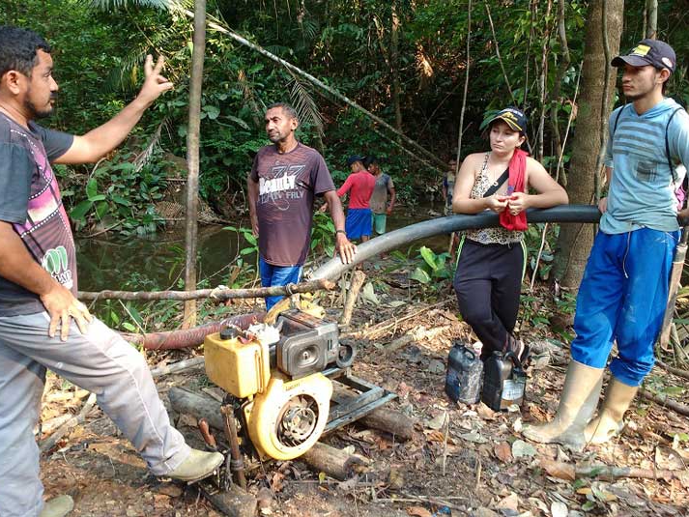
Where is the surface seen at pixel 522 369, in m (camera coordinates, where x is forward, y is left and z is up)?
(3.18, -1.08, -0.68)

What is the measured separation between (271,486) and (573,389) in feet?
5.59

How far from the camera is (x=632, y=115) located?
8.89 ft

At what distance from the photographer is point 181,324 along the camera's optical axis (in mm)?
4913

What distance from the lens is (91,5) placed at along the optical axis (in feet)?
31.7

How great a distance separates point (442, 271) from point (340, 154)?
12.1 m

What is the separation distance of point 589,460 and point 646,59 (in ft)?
6.62

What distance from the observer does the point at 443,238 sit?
1042 centimetres

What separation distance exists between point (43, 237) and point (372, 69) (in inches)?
667

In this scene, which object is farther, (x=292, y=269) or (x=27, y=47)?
(x=292, y=269)

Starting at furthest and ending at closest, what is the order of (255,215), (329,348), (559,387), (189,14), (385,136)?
(385,136) > (189,14) > (255,215) > (559,387) > (329,348)

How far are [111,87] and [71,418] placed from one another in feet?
38.6

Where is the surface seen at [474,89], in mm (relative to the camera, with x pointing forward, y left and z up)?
(14792, -3684, 4774)

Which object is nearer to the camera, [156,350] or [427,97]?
[156,350]

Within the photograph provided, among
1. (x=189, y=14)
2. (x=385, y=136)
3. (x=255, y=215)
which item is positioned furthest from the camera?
(x=385, y=136)

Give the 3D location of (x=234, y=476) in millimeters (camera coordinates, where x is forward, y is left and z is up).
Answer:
(2273, 478, -948)

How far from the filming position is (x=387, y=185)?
9540 millimetres

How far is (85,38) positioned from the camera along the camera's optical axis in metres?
16.4

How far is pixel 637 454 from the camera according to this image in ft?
9.10

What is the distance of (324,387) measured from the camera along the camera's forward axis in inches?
94.7

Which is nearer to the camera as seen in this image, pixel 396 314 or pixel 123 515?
pixel 123 515

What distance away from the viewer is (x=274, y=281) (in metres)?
3.97

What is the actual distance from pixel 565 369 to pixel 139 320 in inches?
145
